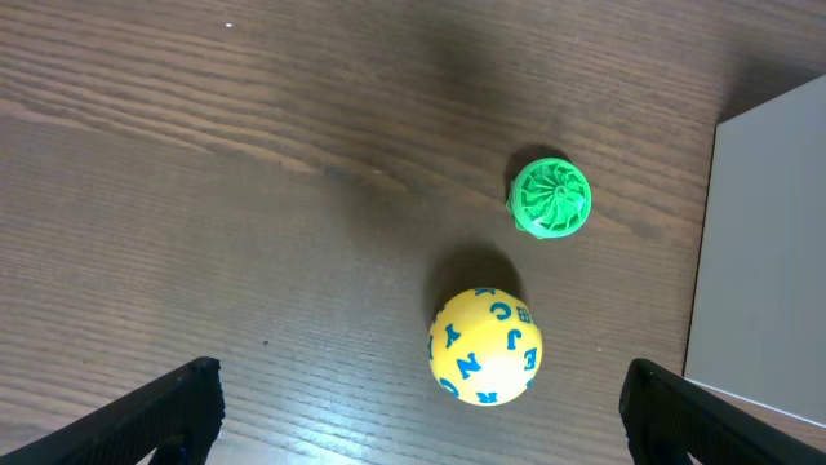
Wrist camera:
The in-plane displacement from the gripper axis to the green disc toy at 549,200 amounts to 0.084 m to the right and 0.026 m down.
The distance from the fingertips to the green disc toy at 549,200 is 0.196 m.
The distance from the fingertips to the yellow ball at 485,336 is 0.131 m.
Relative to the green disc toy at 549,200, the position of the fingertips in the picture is lower.
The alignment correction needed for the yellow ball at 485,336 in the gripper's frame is 0.037 m to the right and 0.072 m down.
